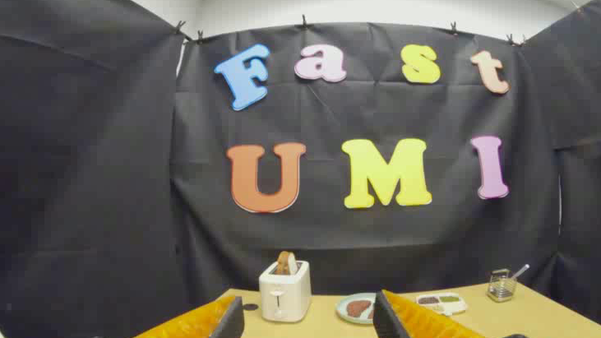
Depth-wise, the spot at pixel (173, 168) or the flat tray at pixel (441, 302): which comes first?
The flat tray at pixel (441, 302) is nearer the lens.
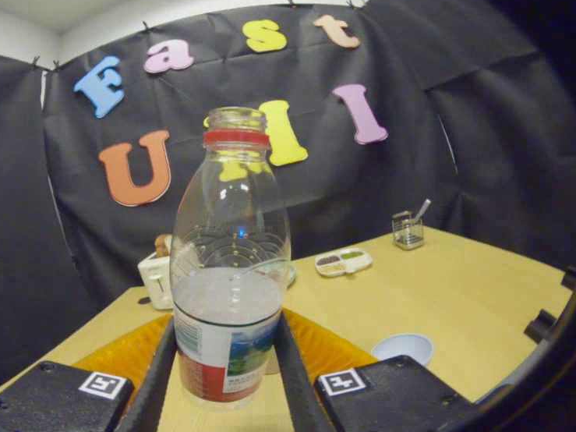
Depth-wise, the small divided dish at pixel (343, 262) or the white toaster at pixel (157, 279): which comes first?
The white toaster is nearer the lens.
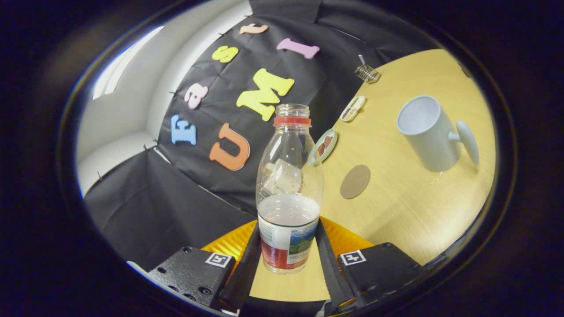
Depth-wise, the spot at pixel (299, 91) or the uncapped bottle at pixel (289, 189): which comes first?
The uncapped bottle at pixel (289, 189) is nearer the lens.
